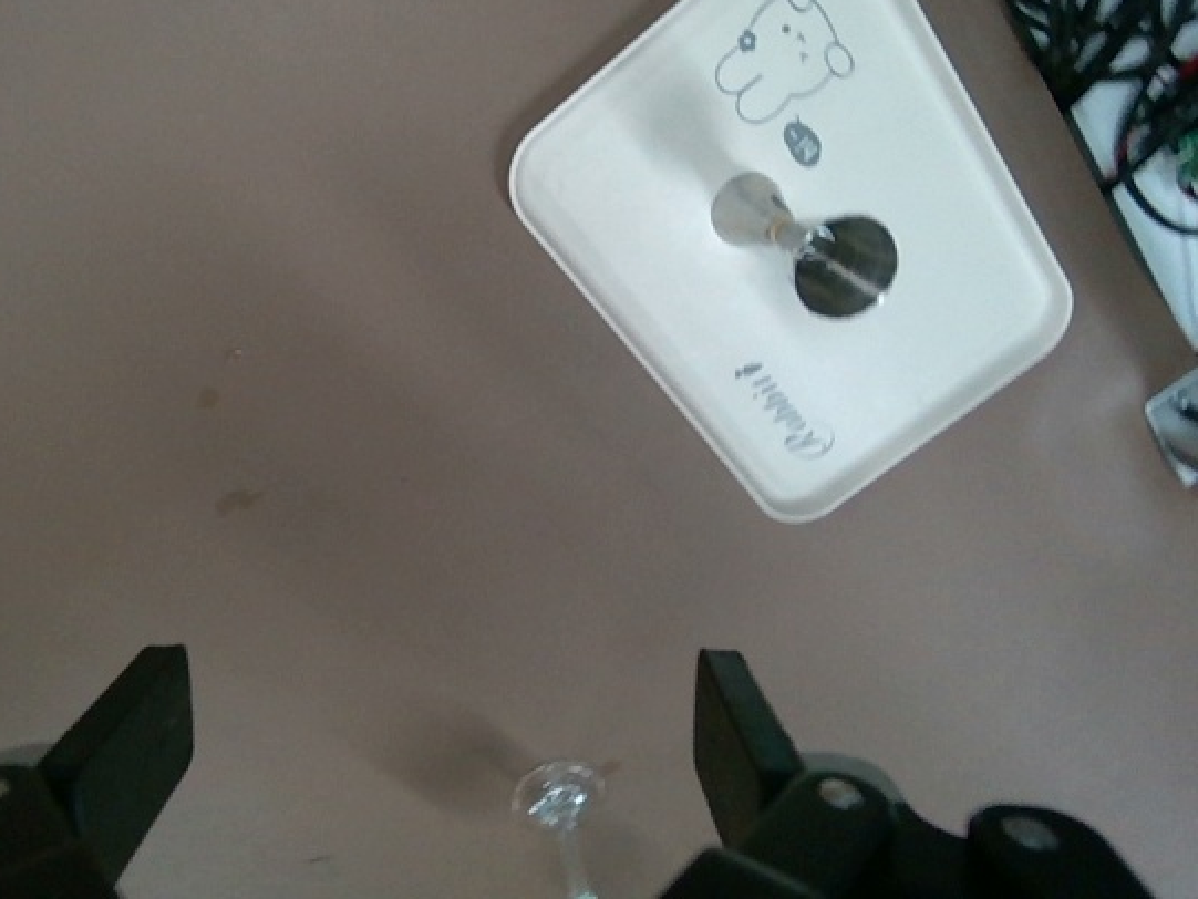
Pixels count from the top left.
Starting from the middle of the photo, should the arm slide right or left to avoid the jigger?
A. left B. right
A
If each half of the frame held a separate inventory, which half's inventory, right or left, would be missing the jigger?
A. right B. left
B
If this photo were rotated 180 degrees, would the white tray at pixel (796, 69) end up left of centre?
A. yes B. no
A
